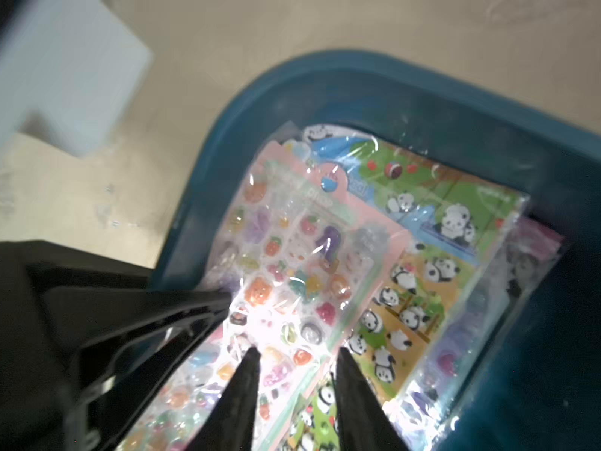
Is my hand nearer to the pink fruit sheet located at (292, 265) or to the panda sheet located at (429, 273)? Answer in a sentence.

Of the two candidates, the pink fruit sheet located at (292, 265) and the panda sheet located at (429, 273), the one nearest the TCP is the pink fruit sheet.

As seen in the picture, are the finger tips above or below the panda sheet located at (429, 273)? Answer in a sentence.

In the picture, the finger tips are below the panda sheet located at (429, 273).

